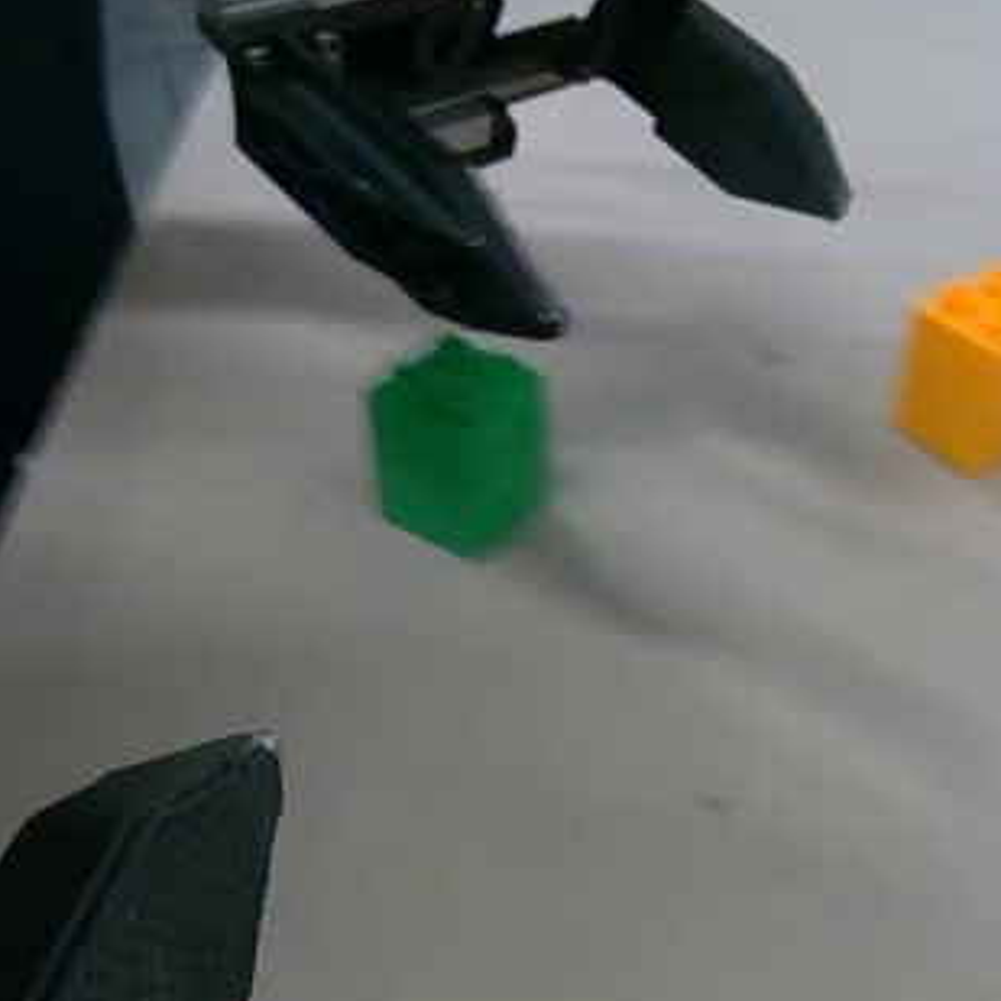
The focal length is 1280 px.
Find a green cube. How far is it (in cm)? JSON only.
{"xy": [458, 442], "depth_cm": 27.5}
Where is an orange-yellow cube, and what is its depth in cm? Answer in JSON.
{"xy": [989, 364], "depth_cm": 30.6}
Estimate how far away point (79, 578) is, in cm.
29.2
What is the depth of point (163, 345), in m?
0.360
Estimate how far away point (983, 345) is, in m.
0.304
